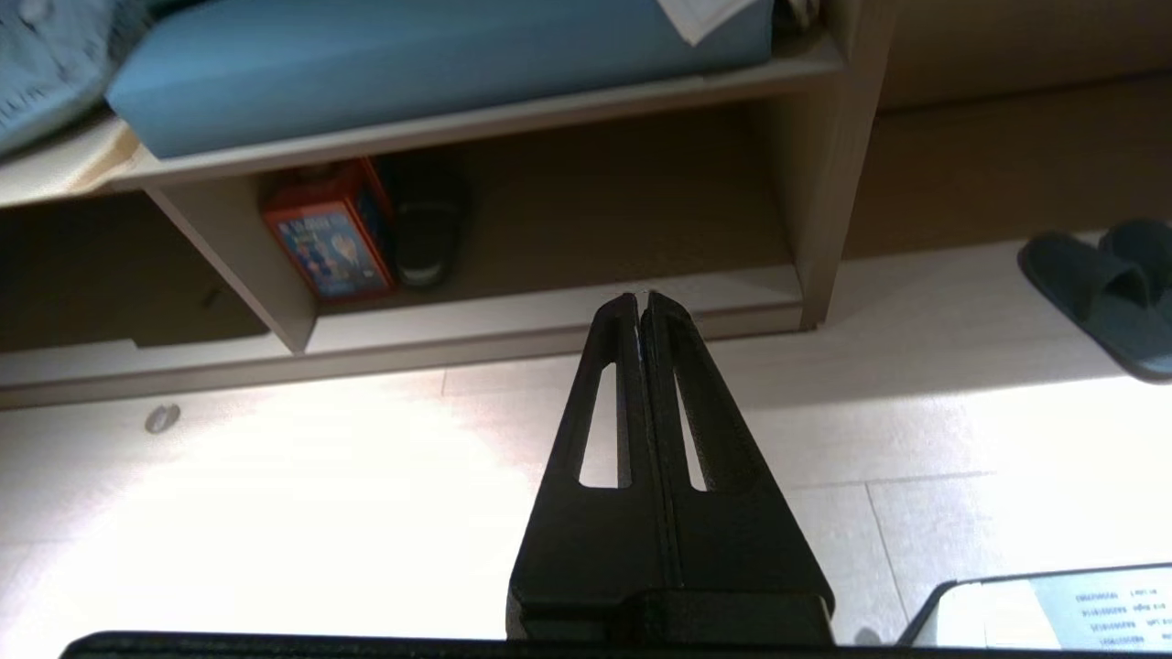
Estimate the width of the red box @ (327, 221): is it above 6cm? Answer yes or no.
yes
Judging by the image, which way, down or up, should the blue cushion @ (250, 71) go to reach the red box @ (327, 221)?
down
